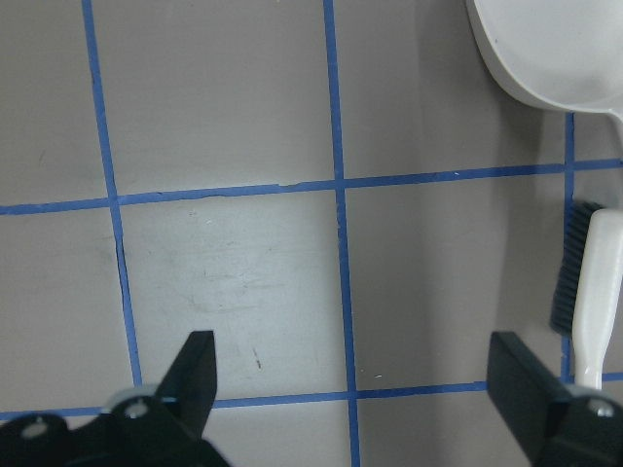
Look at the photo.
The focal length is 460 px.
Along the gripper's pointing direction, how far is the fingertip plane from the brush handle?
272 millimetres or so.

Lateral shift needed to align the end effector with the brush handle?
About 249 millimetres right.

